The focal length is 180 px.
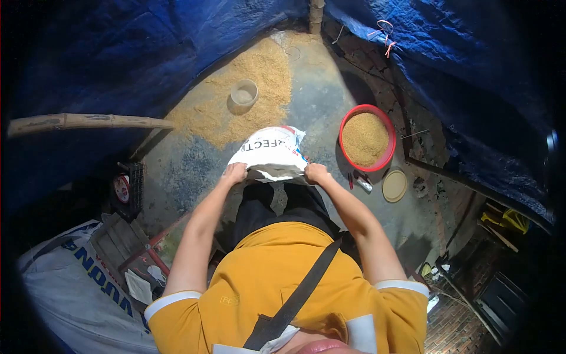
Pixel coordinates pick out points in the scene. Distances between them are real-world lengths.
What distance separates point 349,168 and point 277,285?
46.32 inches

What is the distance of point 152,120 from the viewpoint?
0.86 metres

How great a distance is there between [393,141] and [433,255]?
1615 millimetres

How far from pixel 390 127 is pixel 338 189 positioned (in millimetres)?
1006

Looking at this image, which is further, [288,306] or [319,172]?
[319,172]

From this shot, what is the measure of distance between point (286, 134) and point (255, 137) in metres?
0.21

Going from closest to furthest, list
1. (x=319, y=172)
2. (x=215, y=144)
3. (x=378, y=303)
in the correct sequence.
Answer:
(x=378, y=303)
(x=319, y=172)
(x=215, y=144)

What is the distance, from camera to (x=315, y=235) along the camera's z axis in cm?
35.6

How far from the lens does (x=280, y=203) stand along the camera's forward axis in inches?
50.42

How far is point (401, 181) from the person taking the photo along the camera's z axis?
4.268ft

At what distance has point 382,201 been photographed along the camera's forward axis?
1.34 meters

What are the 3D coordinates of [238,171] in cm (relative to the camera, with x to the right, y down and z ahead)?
(-13.3, -1.4, 55.8)

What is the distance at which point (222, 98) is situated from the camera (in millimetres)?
1145

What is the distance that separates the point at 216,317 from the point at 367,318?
17.4 cm

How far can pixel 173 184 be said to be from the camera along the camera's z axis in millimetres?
1263

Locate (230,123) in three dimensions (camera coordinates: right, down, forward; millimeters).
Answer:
(-347, -363, 1179)

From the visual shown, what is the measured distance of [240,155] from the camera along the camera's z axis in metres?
0.77

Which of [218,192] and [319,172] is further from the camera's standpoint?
[319,172]

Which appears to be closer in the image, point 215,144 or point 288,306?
point 288,306

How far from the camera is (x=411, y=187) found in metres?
1.32

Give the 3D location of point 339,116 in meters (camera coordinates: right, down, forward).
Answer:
(0.411, -0.420, 1.194)

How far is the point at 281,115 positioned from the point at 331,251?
41.27 inches

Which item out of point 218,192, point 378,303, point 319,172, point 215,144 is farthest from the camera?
point 215,144
